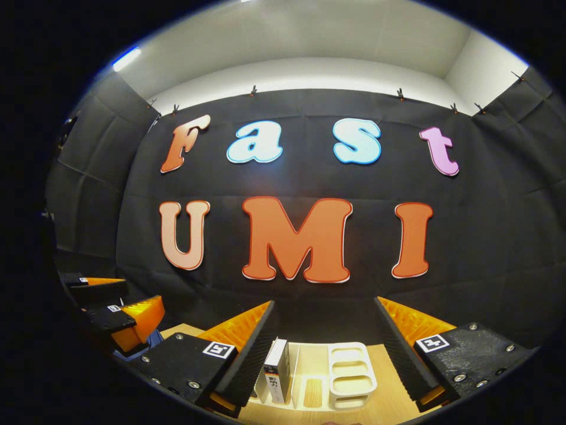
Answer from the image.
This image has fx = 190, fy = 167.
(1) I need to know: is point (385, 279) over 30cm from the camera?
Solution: Yes
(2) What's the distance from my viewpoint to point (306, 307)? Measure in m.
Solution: 0.554m
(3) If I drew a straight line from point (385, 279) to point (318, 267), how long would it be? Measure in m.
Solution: 0.220m
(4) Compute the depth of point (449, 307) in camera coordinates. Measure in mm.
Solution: 411mm
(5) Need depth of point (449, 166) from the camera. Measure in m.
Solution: 0.492m
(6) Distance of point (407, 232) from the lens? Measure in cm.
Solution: 49.2cm
